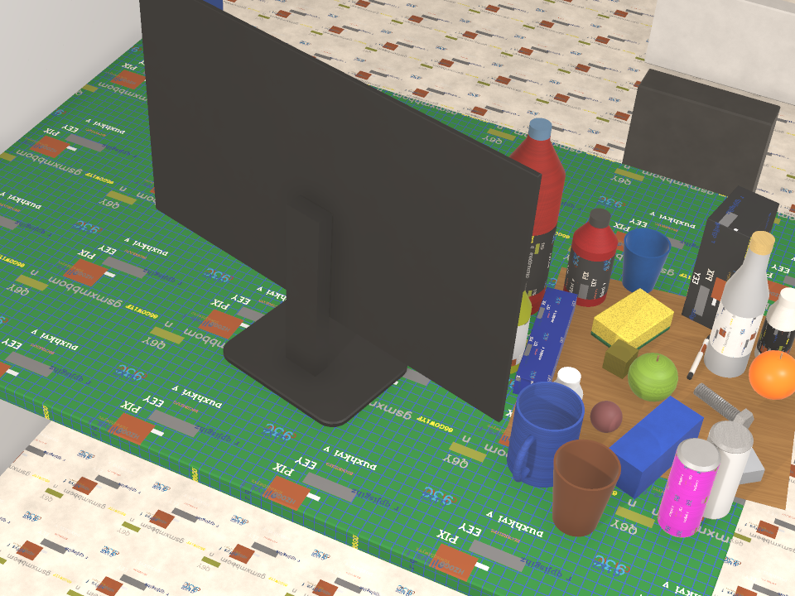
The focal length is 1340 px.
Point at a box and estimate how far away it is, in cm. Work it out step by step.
Position in the image: (725, 250)
Endpoints: (684, 315), (757, 195)
Size in the image = √((757 − 684)² + (315 − 195)²) = 140 px
Actual size ≈ 20.6 cm
Distance = focal length × actual size / size in the image = 1340 × 20.6 / 140 = 197.2 cm
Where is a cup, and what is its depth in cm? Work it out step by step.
Position in the image: (584, 472)
Endpoints: (585, 535), (587, 440)
Size in the image = √((587 − 585)² + (535 − 440)²) = 95 px
Actual size ≈ 11.9 cm
Distance = focal length × actual size / size in the image = 1340 × 11.9 / 95 = 167.9 cm
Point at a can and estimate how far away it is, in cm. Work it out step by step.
Position in the image: (688, 487)
Endpoints: (668, 481), (708, 494)
Size in the image = √((708 − 668)² + (494 − 481)²) = 42 px
Actual size ≈ 5.1 cm
Distance = focal length × actual size / size in the image = 1340 × 5.1 / 42 = 162.7 cm
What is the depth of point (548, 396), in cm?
173.2
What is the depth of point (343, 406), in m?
1.799
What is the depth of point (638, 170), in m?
2.249
